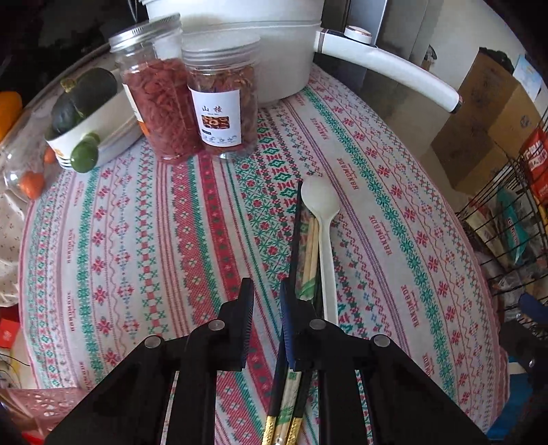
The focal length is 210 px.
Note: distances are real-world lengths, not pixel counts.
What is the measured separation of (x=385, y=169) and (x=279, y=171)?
0.430 ft

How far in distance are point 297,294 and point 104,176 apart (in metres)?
0.25

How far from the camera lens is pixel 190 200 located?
18.6 centimetres

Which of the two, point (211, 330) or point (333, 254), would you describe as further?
point (333, 254)

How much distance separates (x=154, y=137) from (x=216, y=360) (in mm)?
195

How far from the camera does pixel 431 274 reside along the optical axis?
16.4 centimetres

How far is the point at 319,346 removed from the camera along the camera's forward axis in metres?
0.07

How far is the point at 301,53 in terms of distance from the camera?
0.568ft

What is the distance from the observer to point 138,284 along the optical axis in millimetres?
151

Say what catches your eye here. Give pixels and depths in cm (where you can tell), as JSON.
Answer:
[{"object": "pink plastic holder", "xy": [38, 402]}, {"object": "patterned woven tablecloth", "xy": [137, 240], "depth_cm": 16.6}]

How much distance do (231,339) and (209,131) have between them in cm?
16.5

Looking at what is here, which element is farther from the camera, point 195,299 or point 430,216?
point 430,216

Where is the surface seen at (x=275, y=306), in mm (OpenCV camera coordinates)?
(6, 57, 152)

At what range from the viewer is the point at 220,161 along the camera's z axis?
20.6cm

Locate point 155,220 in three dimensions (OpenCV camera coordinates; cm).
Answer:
(-10.4, -1.0, 17.5)

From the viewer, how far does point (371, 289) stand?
0.16 metres

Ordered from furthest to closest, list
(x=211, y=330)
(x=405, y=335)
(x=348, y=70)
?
1. (x=348, y=70)
2. (x=405, y=335)
3. (x=211, y=330)

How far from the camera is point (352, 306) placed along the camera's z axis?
153mm
